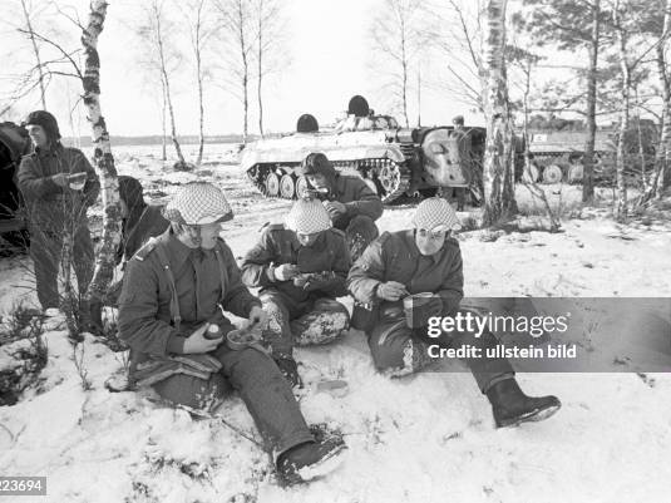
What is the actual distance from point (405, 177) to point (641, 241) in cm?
510

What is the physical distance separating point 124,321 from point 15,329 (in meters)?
1.35

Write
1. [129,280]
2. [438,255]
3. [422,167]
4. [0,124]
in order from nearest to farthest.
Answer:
[129,280] < [438,255] < [0,124] < [422,167]

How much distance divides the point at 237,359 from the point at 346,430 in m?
0.66

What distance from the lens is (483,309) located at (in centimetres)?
401

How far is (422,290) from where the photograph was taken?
3.34m

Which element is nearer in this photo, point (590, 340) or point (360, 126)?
point (590, 340)

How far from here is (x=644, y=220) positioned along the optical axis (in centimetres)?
658

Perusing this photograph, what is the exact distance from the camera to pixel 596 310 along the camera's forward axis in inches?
167

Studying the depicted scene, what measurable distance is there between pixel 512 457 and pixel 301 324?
143cm

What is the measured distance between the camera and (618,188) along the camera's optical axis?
6885 millimetres

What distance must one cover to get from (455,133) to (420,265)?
7617 millimetres

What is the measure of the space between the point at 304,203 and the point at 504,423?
173cm

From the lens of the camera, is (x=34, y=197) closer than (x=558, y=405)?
No

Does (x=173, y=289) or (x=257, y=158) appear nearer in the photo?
(x=173, y=289)

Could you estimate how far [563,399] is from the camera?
10.4 ft

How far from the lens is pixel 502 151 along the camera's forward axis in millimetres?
7088

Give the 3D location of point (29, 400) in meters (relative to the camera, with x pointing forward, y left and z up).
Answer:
(2.89, 1.54, -0.75)

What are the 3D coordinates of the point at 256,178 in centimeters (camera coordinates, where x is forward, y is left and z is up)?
(1373, 190, 175)

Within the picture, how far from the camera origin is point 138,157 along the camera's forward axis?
1042 inches

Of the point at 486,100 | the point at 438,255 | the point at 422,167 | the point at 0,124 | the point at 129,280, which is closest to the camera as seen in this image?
the point at 129,280

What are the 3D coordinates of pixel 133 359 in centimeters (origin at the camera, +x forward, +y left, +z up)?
(283, 100, -53)

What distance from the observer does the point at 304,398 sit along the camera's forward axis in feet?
9.95
